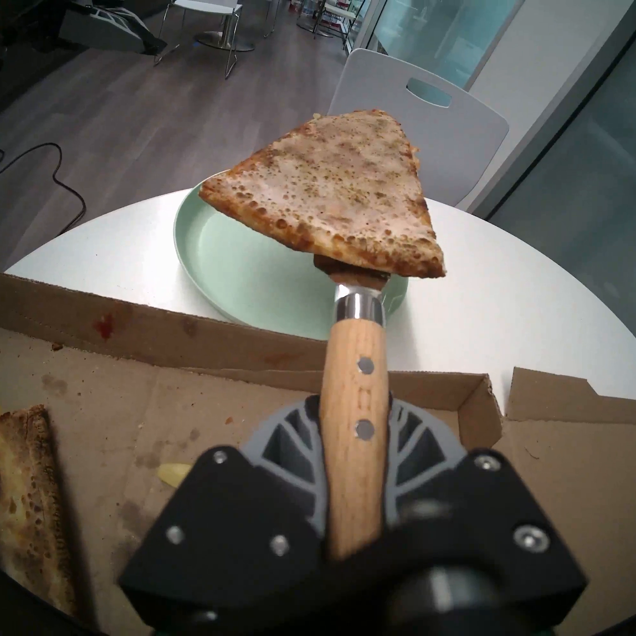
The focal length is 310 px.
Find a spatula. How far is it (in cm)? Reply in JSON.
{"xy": [354, 399], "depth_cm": 9.0}
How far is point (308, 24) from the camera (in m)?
3.857
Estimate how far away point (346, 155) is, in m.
0.183
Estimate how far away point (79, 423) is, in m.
0.133
